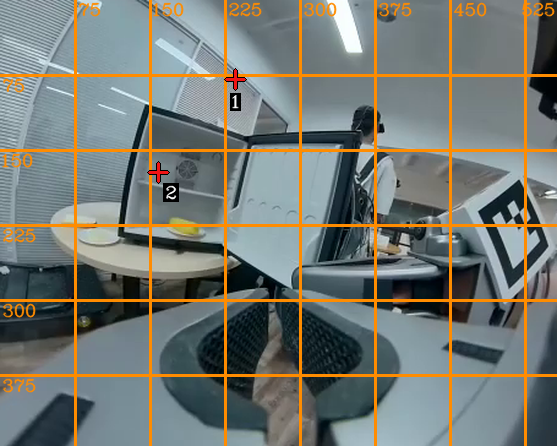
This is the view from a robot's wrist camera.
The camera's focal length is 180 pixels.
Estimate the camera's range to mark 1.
1712 mm

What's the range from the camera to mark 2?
685 mm

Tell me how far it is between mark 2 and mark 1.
1774 mm

